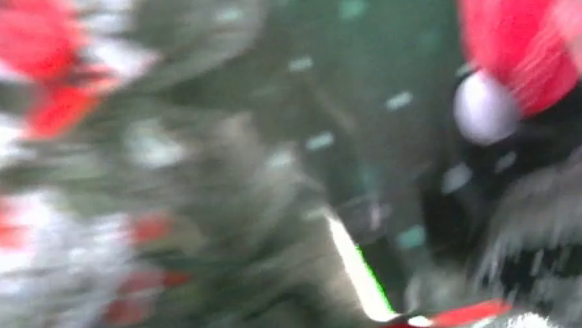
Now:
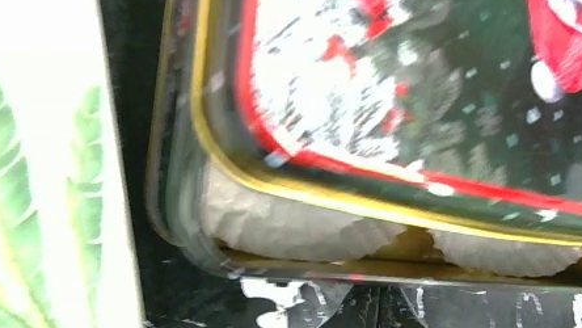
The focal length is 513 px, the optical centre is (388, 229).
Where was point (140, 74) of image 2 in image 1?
out of view
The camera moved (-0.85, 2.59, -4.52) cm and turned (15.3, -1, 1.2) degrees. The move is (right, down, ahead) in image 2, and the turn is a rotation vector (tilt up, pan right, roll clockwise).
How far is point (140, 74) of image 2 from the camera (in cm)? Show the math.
In image 1: out of view, so can't triangulate
Depth: about 13.4 cm
